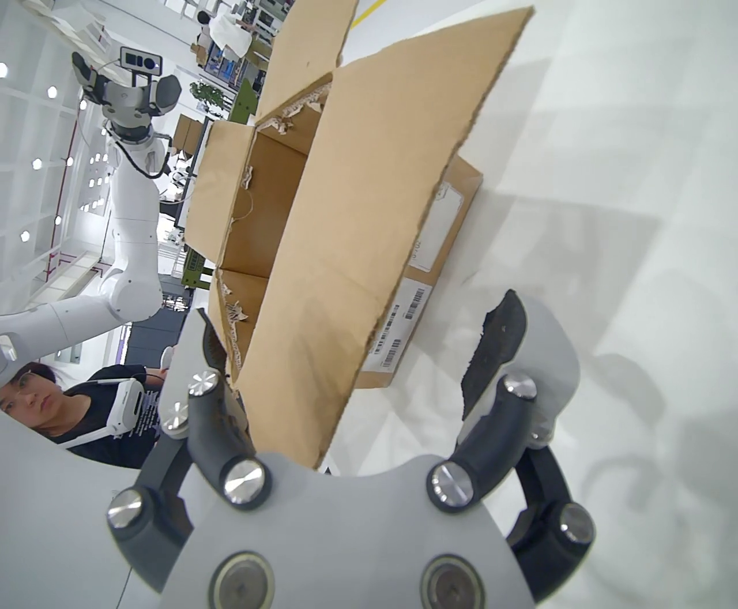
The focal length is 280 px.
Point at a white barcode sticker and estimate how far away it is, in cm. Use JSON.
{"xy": [404, 324], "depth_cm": 27.3}
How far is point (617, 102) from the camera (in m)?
0.165
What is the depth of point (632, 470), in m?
0.131
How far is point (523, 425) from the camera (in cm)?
6.4
